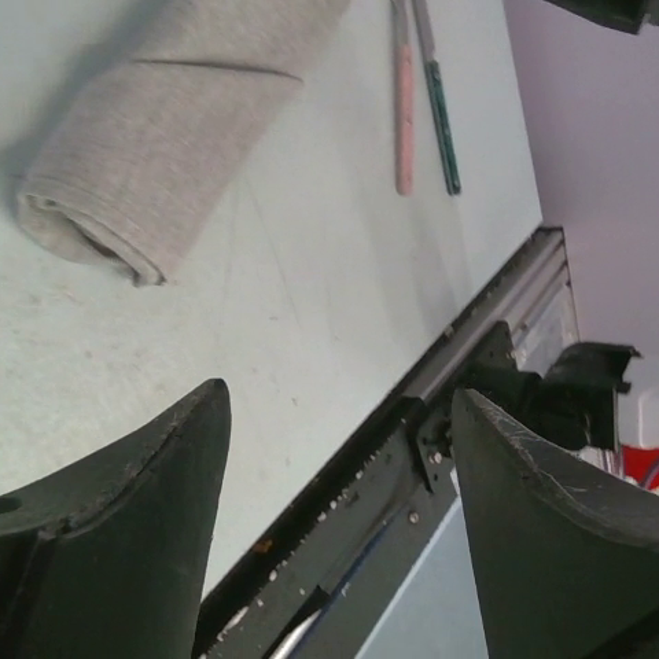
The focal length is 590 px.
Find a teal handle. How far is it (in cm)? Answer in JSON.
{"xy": [430, 65], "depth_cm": 50.2}
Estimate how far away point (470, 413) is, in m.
0.128
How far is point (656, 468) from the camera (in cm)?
98.7
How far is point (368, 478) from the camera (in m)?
0.454
